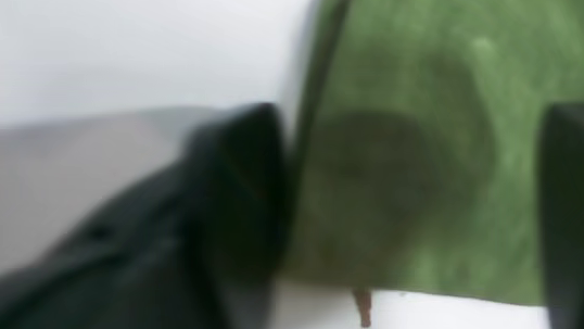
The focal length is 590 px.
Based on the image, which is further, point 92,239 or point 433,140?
point 433,140

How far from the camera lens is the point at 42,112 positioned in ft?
0.392

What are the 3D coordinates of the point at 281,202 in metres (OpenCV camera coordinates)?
(-0.001, 0.008, 0.120)

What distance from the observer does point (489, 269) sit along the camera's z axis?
127mm

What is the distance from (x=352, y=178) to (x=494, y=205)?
3.3 cm

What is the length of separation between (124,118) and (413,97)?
0.056 m

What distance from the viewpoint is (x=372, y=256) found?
125mm

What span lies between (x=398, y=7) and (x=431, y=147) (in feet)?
0.099

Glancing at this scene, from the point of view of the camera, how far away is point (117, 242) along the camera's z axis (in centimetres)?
8.0

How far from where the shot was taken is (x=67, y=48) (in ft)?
0.392

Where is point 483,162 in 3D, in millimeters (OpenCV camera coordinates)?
(42, -1, 125)

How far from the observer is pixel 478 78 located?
124 mm

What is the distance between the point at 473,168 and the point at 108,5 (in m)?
0.078

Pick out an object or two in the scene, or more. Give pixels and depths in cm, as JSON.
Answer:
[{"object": "sleeve hem", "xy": [473, 267], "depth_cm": 12.6}]

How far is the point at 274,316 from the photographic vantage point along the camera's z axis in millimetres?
125

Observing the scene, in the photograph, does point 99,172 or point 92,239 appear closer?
point 92,239

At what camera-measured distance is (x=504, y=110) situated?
0.125 m

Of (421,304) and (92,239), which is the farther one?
(421,304)
